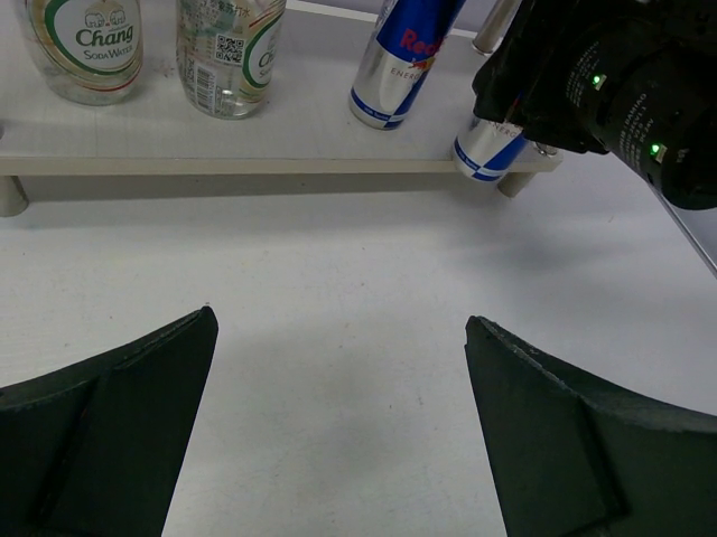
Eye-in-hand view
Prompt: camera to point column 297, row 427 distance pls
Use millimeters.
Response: I'd say 288 mm.

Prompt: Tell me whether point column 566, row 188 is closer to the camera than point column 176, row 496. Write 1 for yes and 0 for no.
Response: 0

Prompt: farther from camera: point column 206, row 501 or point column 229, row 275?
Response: Point column 229, row 275 lies farther out.

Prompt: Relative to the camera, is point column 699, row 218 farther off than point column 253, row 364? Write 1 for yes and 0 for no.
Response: 1

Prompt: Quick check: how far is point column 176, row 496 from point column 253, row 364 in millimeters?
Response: Estimated: 90 mm.

